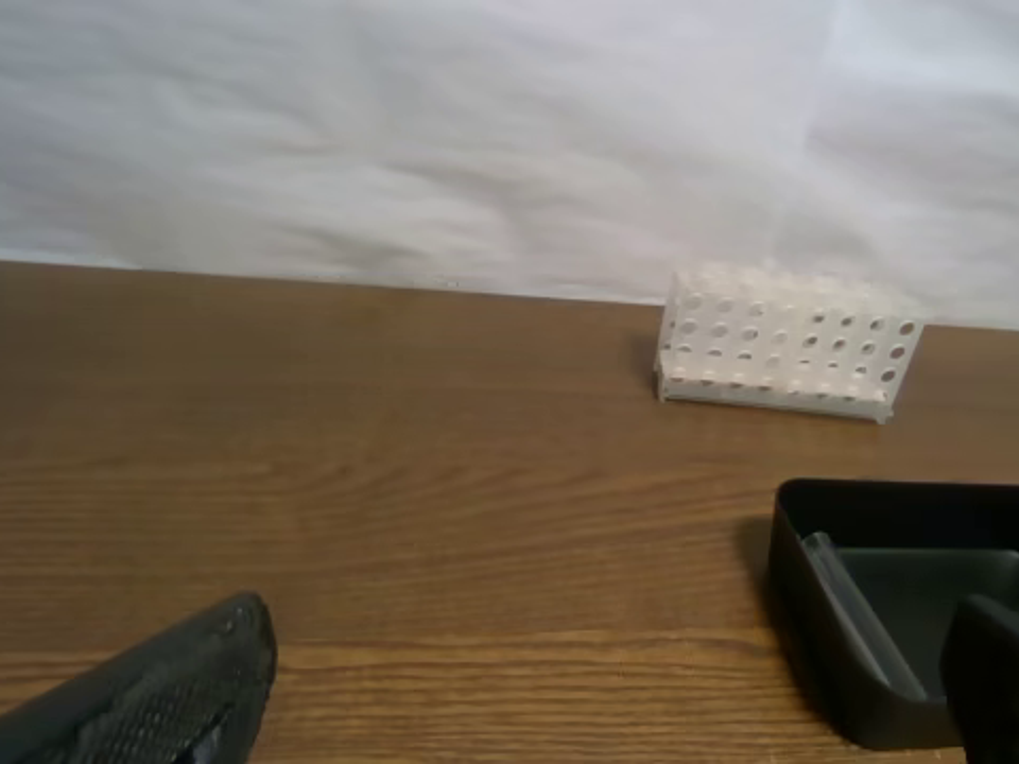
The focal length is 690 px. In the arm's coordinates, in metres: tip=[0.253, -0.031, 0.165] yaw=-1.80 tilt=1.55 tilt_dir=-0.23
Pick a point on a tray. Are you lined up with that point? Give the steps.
Tray: pixel (792, 557)
Spot straight below the gripper: below the picture
Offset right in the picture ≈ 0.100 m
Offset up in the picture ≈ 0.192 m
Picture right, in the arm's axes = (cos(yaw), sin(yaw)) = (cos(-1.80), sin(-1.80)) = (-0.227, -0.974)
Picture up, in the arm's axes = (-sin(yaw), cos(yaw)) = (0.974, -0.227)
Move = offset right × picture right + offset up × picture up = 0.100 × (-0.227, -0.974) + 0.192 × (0.974, -0.227) = (0.164, -0.141) m
New position = tip + move = (0.253, -0.031) + (0.164, -0.141) = (0.417, -0.172) m
Length of the move = √(0.164² + (-0.141)²) = 0.216 m
Lined up (within 0.02 m)? 0.216 ≥ 0.02, so no
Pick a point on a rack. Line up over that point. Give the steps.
Rack: pixel (788, 342)
Spot straight below the gripper: below the picture
Offset right in the picture ≈ 0.124 m
Offset up in the picture ≈ 0.385 m
Picture right, in the arm's axes = (cos(yaw), sin(yaw)) = (cos(-1.80), sin(-1.80)) = (-0.227, -0.974)
Picture up, in the arm's axes = (-sin(yaw), cos(yaw)) = (0.974, -0.227)
Move = offset right × picture right + offset up × picture up = 0.124 × (-0.227, -0.974) + 0.385 × (0.974, -0.227) = (0.347, -0.208) m
New position = tip + move = (0.253, -0.031) + (0.347, -0.208) = (0.600, -0.239) m
Length of the move = √(0.347² + (-0.208)²) = 0.405 m
Lined up already (within 0.02 m)? 0.405 ≥ 0.02, so no
